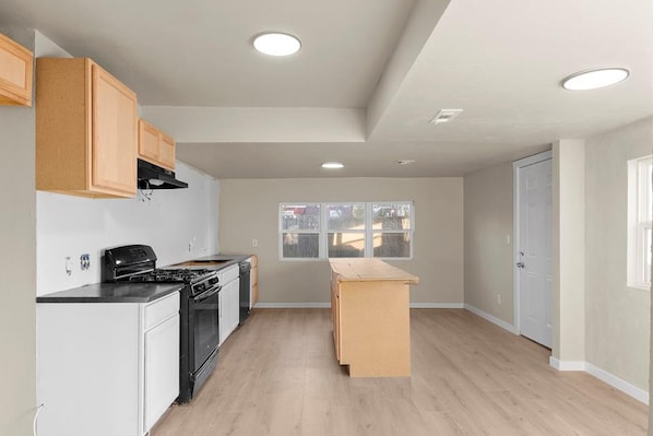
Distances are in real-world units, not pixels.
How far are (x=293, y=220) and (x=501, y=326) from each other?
11.3ft

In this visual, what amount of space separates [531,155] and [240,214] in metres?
4.26

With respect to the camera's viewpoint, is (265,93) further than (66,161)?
Yes

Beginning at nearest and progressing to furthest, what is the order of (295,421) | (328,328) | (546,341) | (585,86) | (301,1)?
(301,1) < (585,86) < (295,421) < (546,341) < (328,328)

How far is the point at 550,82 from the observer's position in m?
2.21

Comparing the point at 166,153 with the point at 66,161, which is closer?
the point at 66,161

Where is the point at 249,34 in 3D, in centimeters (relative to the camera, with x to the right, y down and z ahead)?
(-42, -100, 213)

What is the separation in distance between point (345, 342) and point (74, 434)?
6.77 ft

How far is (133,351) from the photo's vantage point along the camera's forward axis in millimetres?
2249

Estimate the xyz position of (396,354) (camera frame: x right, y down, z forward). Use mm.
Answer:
(623, 1212, 3503)

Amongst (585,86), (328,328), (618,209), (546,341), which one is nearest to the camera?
(585,86)

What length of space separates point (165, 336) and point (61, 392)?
2.01 feet

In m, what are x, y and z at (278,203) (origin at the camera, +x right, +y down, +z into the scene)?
(-0.79, -0.23, 6.46)

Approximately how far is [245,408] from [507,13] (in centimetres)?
285

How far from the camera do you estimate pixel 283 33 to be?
6.95 feet

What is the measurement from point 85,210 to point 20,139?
74 centimetres

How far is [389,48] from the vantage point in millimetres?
2319

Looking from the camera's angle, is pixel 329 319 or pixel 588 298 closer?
pixel 588 298

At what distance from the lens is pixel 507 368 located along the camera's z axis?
12.0ft

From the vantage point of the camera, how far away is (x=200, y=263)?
183 inches

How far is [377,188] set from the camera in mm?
6465

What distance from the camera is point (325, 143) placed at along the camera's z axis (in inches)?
144

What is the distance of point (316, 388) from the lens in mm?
3214
